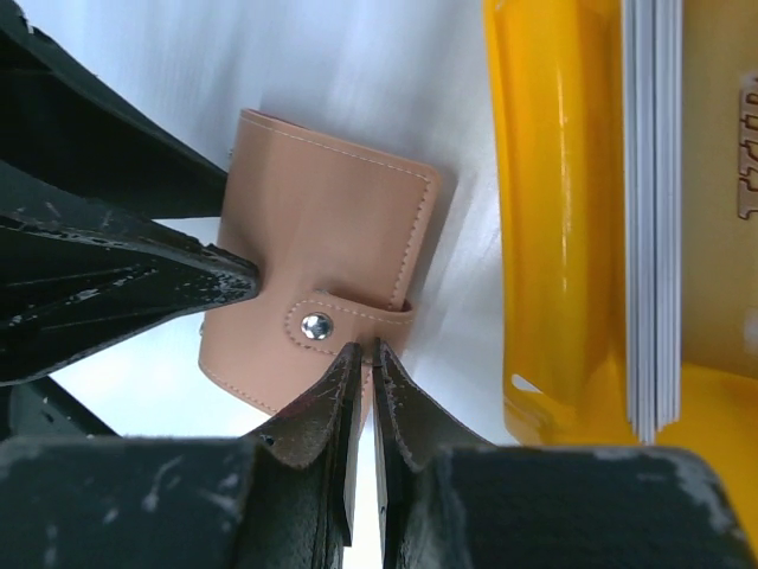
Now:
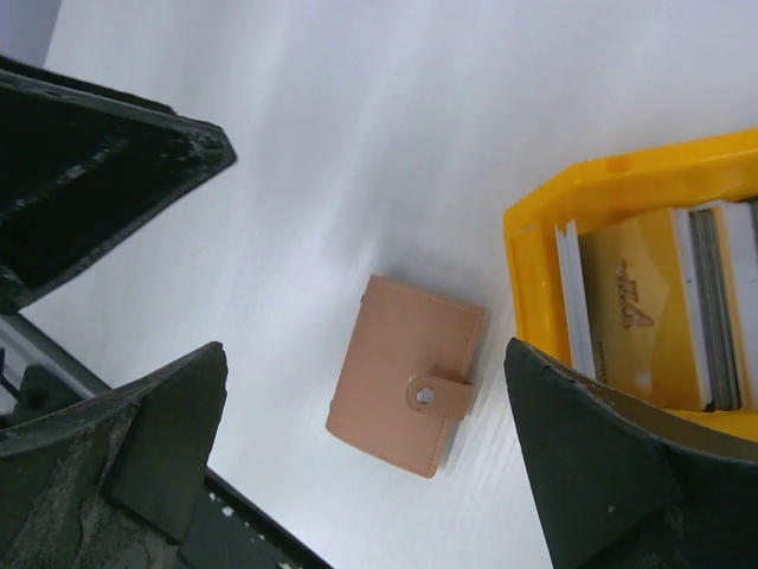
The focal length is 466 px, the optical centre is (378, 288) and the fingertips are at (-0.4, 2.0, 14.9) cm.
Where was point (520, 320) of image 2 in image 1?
[508, 198]
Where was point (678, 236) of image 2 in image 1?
out of view
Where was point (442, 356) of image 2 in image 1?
[359, 258]
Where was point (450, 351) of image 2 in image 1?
[375, 248]
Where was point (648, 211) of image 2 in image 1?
out of view
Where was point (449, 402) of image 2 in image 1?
[364, 339]
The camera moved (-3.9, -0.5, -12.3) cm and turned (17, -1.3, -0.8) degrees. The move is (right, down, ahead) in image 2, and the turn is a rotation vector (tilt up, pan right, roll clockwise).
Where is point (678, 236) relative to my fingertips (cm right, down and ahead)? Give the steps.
Same point in image 1: out of view, so can't triangulate
Depth by eye ≈ 19.9 cm
Right of the camera ≈ 13.0 cm
Down from the camera ≈ -2.2 cm
From the fingertips = (right, down, depth) − fingertips = (13.0, -2.2, 19.9) − (-0.4, 2.0, 14.9) = (13.4, -4.2, 5.0) cm
Between the fingers? no
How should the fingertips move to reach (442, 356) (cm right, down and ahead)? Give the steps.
Same point in image 1: (359, 258)
Lens distortion: small
Without the rotation = (359, 258) rotated by (-17, 1.3, 0.8) degrees = (369, 398)
Disparity in x = 369 − 442 = -73 px
Pixels from centre = 369 − 378 = -9 px
Depth = (focal length × move right − pixels from centre × move ahead) ÷ disparity = (466 × (-3.9) − (-9) × (-12.3)) ÷ (-73) = (-1817.4 − 110.7) ÷ (-73) = -1928.1 ÷ (-73) = 26.4 cm
Right of the camera = (x − centre x) × depth ÷ focal length = (442 − 378) × 26.4 ÷ 466 = 3.6 cm
Down from the camera = (y − centre y) × depth ÷ focal length = (356 − 288) × 26.4 ÷ 466 = 3.9 cm
From the fingertips = (right, down, depth) − fingertips = (3.6, 3.9, 26.4) − (-0.4, 2.0, 14.9) = (4.0, 1.9, 11.5) cm
Between the fingers? no
